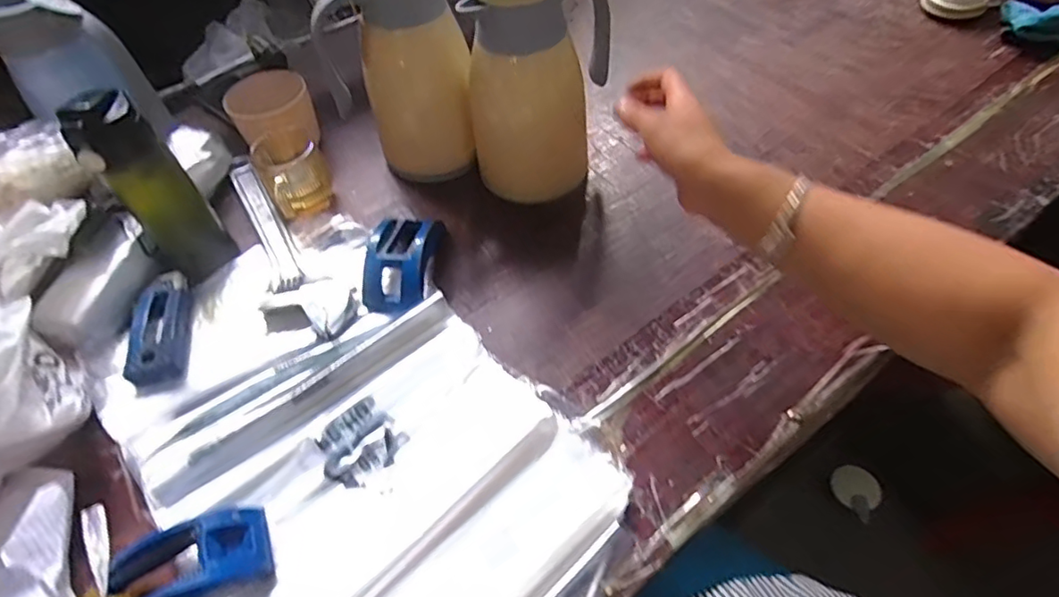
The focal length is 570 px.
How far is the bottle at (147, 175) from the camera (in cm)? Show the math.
Opposite edges: (77, 95), (219, 268)
Actual size: about 23.5 cm
Size in the image = sqrt((219 - 77)^2 + (268 - 95)^2) = 224 px
Depth = focal length * actual size / size in the image = 570 * 23.5 / 224 = 59.8 cm
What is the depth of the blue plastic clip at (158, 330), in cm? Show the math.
Opposite edges: (168, 272), (152, 387)
Actual size: about 12.3 cm
Size in the image = sqrt((168 - 152)^2 + (387 - 272)^2) = 116 px
Depth = focal length * actual size / size in the image = 570 * 12.3 / 116 = 60.4 cm
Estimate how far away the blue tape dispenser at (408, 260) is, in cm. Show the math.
Opposite edges: (400, 218), (400, 313)
Actual size: about 10.3 cm
Size in the image = 313 - 218 = 95 px
Depth = focal length * actual size / size in the image = 570 * 10.3 / 95 = 61.8 cm
